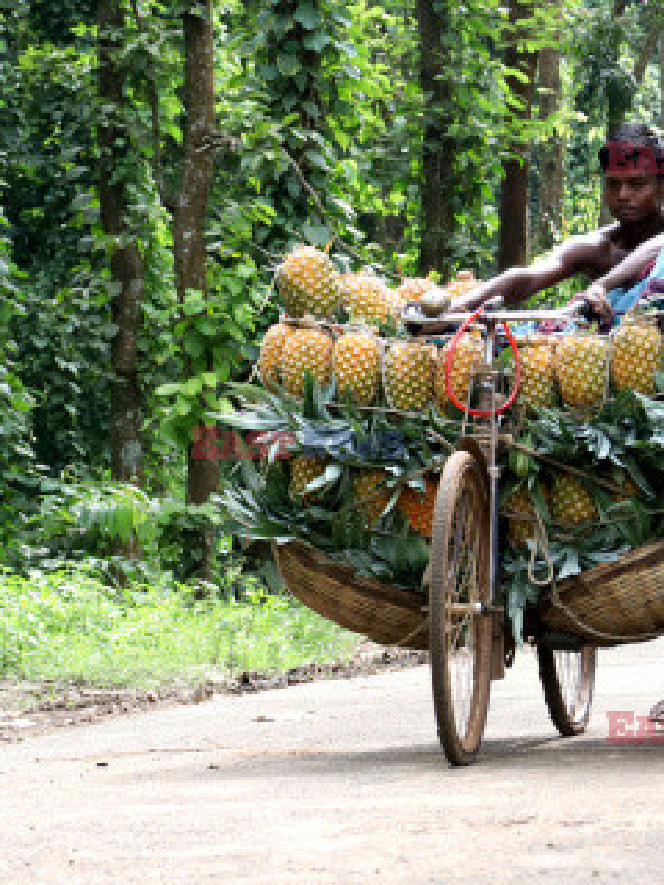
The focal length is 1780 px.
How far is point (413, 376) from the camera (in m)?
7.164
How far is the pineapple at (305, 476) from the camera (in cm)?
725.0
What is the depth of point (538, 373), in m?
7.027
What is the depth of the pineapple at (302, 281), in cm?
745.1
